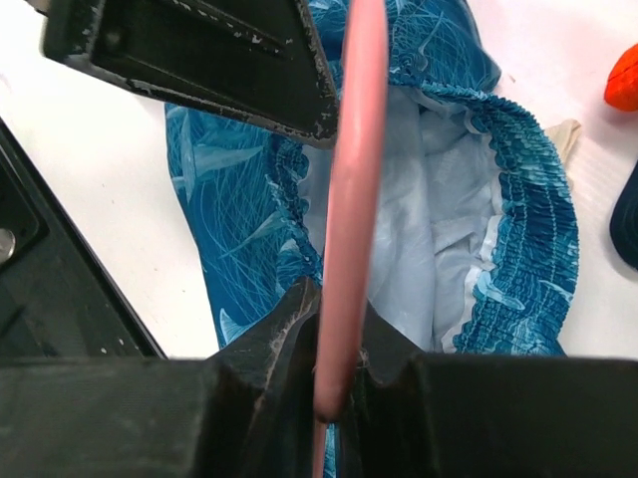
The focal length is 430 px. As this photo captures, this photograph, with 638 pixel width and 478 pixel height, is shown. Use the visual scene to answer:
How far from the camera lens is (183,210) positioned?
293mm

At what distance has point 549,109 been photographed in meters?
0.276

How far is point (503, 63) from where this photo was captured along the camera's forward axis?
291 millimetres

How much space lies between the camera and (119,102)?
36.4 centimetres

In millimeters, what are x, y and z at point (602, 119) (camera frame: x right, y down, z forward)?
(182, -77, 266)

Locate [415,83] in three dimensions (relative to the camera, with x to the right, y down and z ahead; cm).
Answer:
(5.1, -8.3, 22.5)

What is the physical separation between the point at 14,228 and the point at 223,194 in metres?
0.192

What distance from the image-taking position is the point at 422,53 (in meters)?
0.229

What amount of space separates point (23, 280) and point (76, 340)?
72mm

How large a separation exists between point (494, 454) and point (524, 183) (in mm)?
221

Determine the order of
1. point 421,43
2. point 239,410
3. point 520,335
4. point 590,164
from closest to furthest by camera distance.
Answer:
point 239,410 < point 520,335 < point 421,43 < point 590,164

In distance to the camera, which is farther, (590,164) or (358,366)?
(590,164)

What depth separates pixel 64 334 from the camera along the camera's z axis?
318mm

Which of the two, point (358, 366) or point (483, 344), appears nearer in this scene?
point (358, 366)

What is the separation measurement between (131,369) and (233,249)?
0.795 feet

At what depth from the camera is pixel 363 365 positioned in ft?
0.244

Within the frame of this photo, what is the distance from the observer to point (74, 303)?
323 mm
